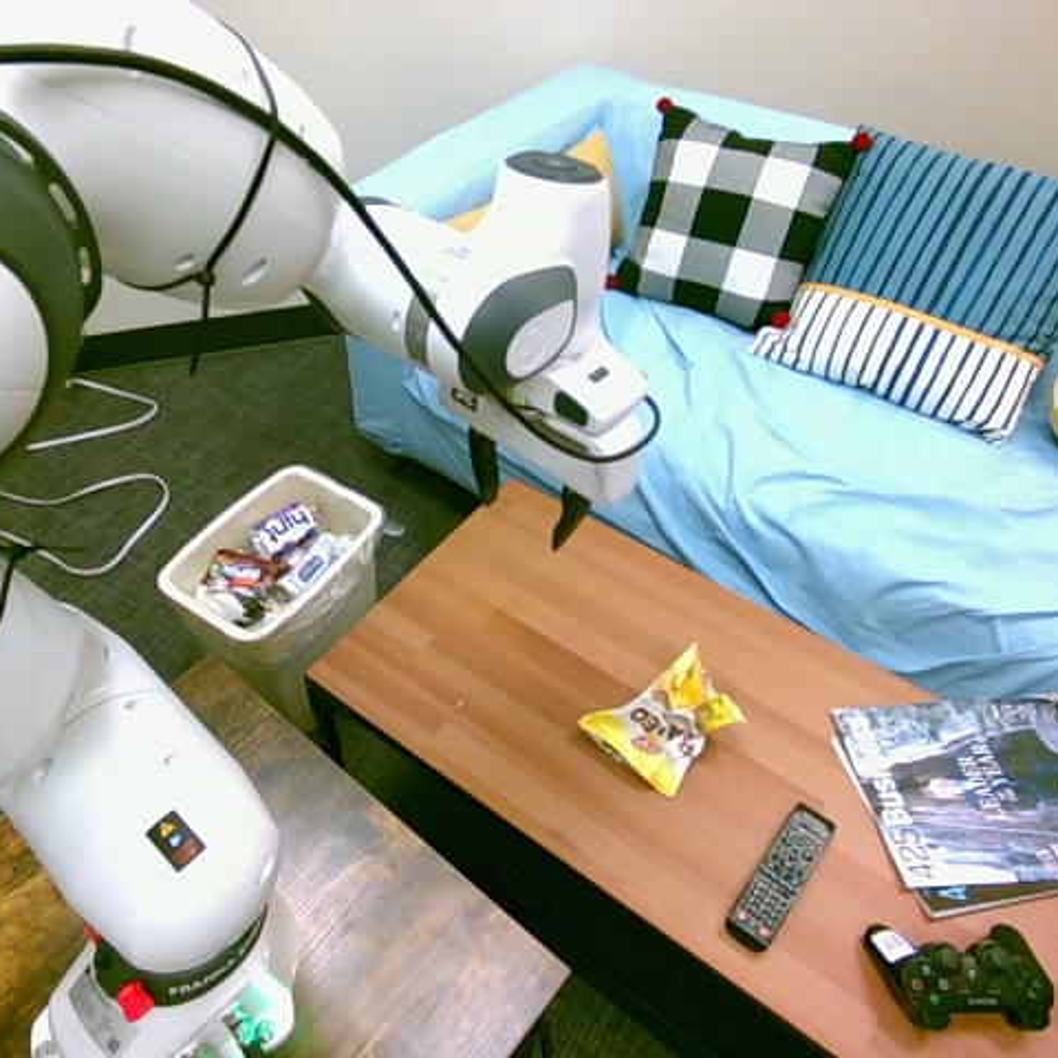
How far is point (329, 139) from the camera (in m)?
0.366
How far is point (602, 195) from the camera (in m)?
0.590
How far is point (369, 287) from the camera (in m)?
0.591
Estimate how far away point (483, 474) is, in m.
0.833
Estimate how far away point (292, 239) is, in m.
0.367
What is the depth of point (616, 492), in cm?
70.1
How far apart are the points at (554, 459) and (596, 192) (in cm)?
22.4
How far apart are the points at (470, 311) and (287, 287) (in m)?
0.181
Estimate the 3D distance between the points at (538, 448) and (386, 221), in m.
0.236
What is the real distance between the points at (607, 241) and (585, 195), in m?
0.049
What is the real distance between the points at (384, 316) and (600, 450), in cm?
20.1
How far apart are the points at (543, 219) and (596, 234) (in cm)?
4.9
